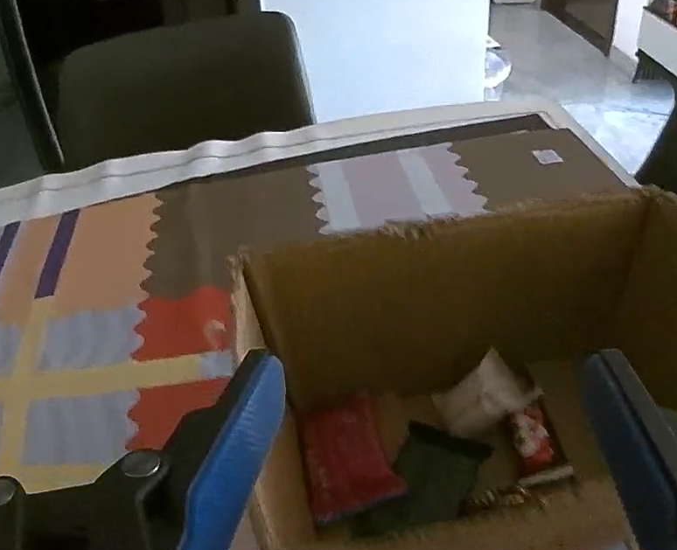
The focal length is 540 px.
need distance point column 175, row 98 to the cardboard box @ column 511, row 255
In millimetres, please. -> 572
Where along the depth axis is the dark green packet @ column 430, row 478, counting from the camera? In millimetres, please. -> 288
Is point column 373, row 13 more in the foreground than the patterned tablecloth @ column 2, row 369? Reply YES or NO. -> NO
